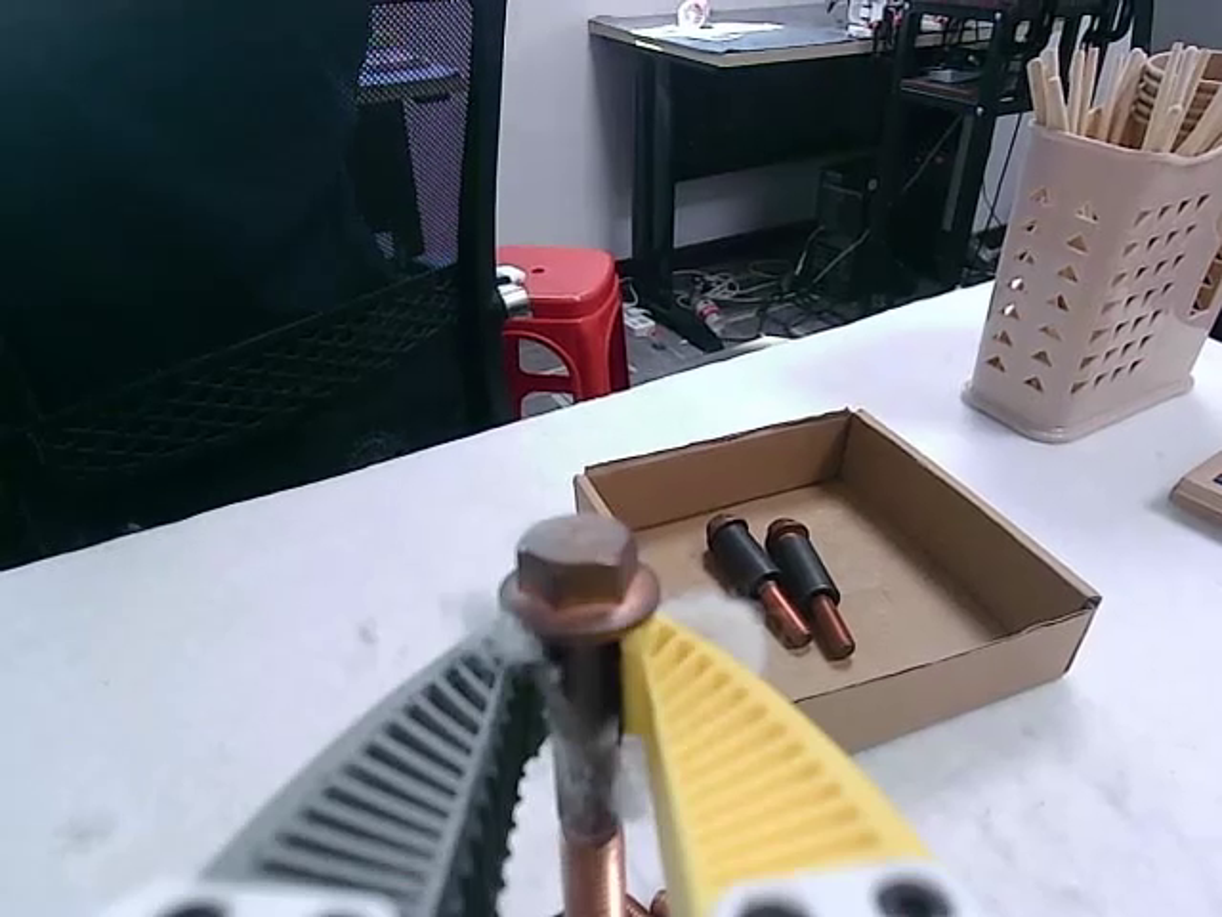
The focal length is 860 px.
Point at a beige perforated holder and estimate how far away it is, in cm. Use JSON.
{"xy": [1117, 268], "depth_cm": 42.0}
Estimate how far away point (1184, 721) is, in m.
0.317
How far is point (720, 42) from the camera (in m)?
2.035
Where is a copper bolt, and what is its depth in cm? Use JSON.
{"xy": [577, 566], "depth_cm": 11.7}
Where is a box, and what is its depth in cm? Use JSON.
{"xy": [955, 669], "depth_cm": 30.3}
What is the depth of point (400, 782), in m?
0.086
